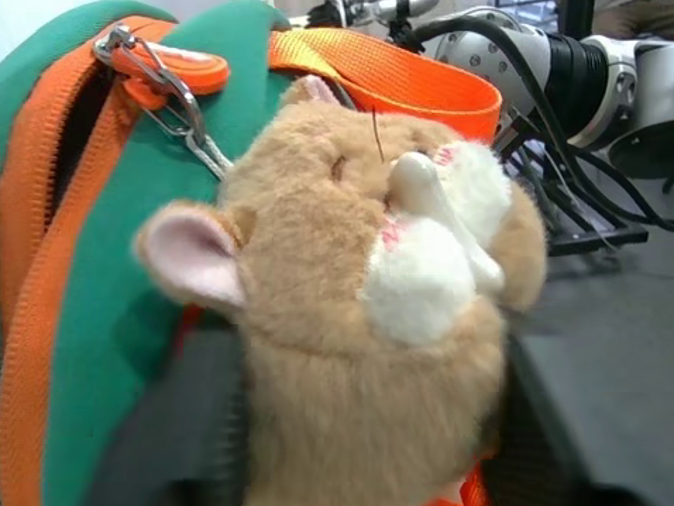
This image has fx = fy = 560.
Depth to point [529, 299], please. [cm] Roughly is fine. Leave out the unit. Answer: 9
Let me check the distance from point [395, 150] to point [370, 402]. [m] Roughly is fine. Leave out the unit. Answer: 0.04
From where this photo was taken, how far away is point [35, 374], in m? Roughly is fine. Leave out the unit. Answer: 0.09
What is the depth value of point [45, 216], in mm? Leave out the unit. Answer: 100
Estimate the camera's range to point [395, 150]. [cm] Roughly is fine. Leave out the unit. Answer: 9
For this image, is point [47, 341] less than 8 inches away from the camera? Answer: Yes.
